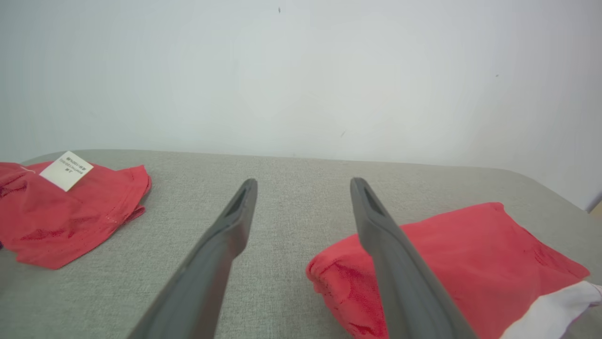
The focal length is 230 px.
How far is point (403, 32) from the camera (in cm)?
50.4
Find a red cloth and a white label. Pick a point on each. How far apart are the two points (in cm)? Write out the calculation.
Red cloth: pixel (57, 222), depth ≈ 20.7 cm
White label: pixel (67, 170), depth ≈ 21.9 cm
Difference in the image plane ≈ 5.1 cm
Depth difference = 21.9 - 20.7 = 1.2 cm
Distance = √(difference in the image plane² + depth difference²) = √(5.1² + 1.2²) = 5.2 cm
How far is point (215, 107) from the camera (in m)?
0.54
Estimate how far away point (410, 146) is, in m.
0.66
